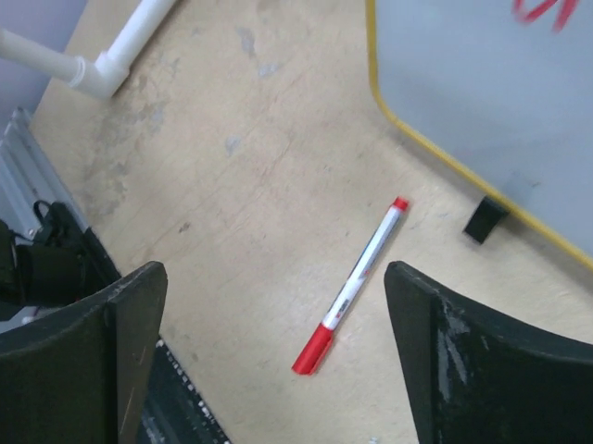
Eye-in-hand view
From the fingertips, the distance to the marker located at (309,358) comes to 14.8 cm.
Lining my fingers up with the board located at (517,82) takes a sideways move of 9.5 cm to the right.
Depth-wise, along the approach, the board located at (517,82) lies in front of the fingers by 6.6 cm.
